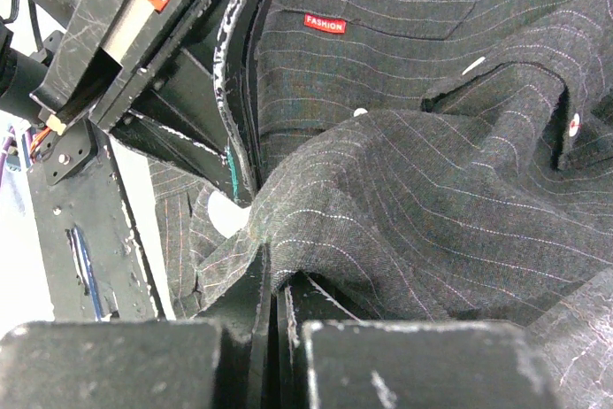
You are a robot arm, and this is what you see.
fingers to the red tag at pixel (x=329, y=25) forward along the gripper's pointing direction (inches): 6
measured fingertip distance to the white button at pixel (x=574, y=126) (inches): 6
the red tag at pixel (x=329, y=25) left/right of gripper: right
